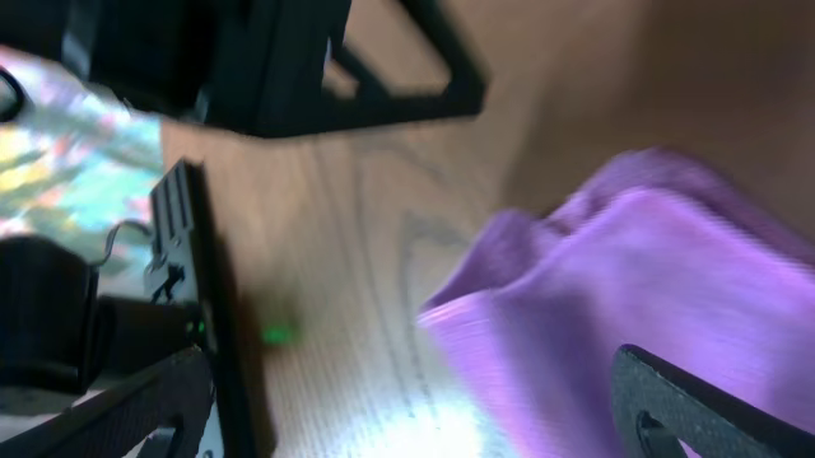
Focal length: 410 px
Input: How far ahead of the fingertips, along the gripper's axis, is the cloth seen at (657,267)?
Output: 6.6 centimetres in the pointing direction.
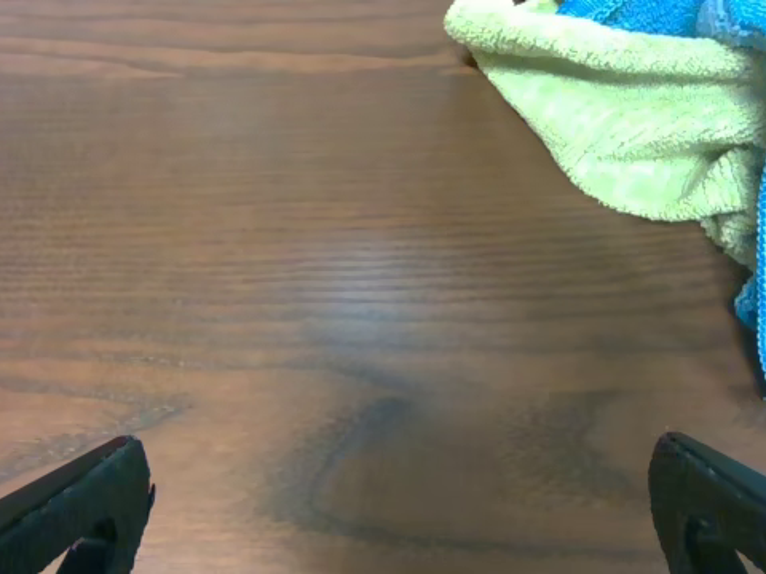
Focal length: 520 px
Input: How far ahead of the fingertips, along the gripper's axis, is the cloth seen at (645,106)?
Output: 15.3 centimetres in the pointing direction.
